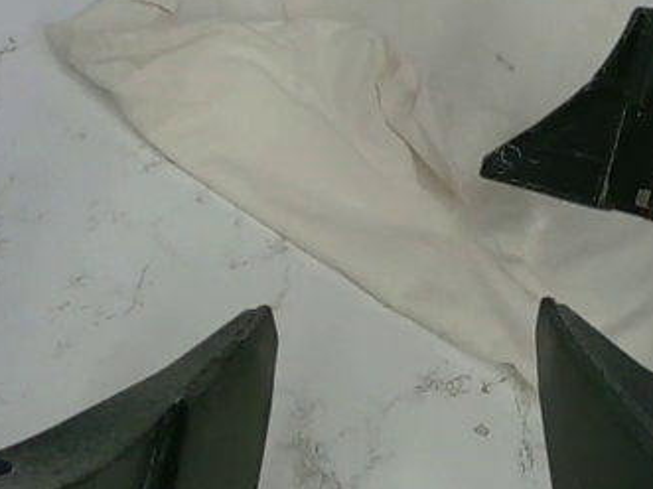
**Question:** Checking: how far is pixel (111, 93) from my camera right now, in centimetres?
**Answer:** 42.1 centimetres.

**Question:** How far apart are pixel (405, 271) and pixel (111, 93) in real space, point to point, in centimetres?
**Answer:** 19.2 centimetres.

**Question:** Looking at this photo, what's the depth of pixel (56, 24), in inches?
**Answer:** 16.6 inches.

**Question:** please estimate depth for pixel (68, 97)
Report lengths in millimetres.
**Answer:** 411 millimetres.

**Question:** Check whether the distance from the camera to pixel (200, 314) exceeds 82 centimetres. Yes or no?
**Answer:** No.

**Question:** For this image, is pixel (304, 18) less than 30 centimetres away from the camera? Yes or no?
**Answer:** No.

